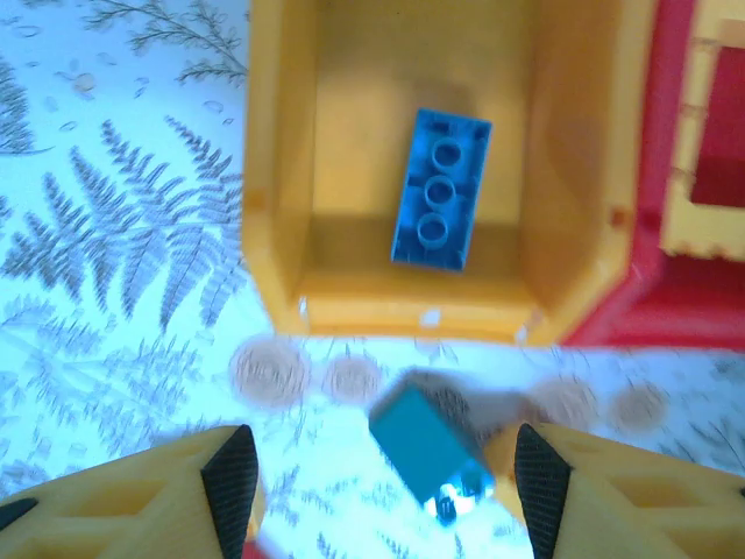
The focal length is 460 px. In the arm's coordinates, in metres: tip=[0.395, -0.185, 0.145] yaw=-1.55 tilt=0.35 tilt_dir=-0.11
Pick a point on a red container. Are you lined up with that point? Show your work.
Red container: pixel (652, 303)
Spot straight below the gripper: (372, 337)
Error right in the picture ≈ 0.112 m
Error up in the picture ≈ 0.013 m
Picture right, in the arm's axes = (cos(yaw), sin(yaw)) = (cos(-1.55), sin(-1.55)) = (0.021, -1.000)
Picture up, in the arm's axes = (-sin(yaw), cos(yaw)) = (1.000, 0.021)
Move = error right · picture right + error up · picture up = 0.112 · (0.021, -1.000) + 0.013 · (1.000, 0.021) = (0.015, -0.112) m
Target = tip + move = (0.395, -0.185) + (0.015, -0.112) = (0.410, -0.297) m
Length of the move = √(0.015² + (-0.112)²) = 0.113 m
Lined up (within 0.02 m)? 0.113 ≥ 0.02, so no
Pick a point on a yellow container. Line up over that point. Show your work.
Yellow container: pixel (395, 290)
Spot straight below the gripper: (372, 337)
Error right in the picture ≈ 0.008 m
Error up in the picture ≈ 0.020 m
Picture right, in the arm's axes = (cos(yaw), sin(yaw)) = (cos(-1.55), sin(-1.55)) = (0.021, -1.000)
Picture up, in the arm's axes = (-sin(yaw), cos(yaw)) = (1.000, 0.021)
Move = error right · picture right + error up · picture up = 0.008 · (0.021, -1.000) + 0.020 · (1.000, 0.021) = (0.020, -0.008) m
Target = tip + move = (0.395, -0.185) + (0.020, -0.008) = (0.415, -0.193) m
Length of the move = √(0.020² + (-0.008)²) = 0.022 m
Already lined up (within 0.02 m)? 0.022 ≥ 0.02, so no
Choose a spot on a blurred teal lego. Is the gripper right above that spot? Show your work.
Blurred teal lego: pixel (431, 448)
Spot straight below the gripper: (372, 337)
Error right in the picture ≈ 0.025 m
Error up in the picture ≈ -0.054 m
Picture right, in the arm's axes = (cos(yaw), sin(yaw)) = (cos(-1.55), sin(-1.55)) = (0.021, -1.000)
Picture up, in the arm's axes = (-sin(yaw), cos(yaw)) = (1.000, 0.021)
Move = error right · picture right + error up · picture up = 0.025 · (0.021, -1.000) + (-0.054) · (1.000, 0.021) = (-0.053, -0.026) m
Target = tip + move = (0.395, -0.185) + (-0.053, -0.026) = (0.342, -0.211) m
Length of the move = √((-0.053)² + (-0.026)²) = 0.059 m
Lined up (within 0.02 m)? 0.059 ≥ 0.02, so no
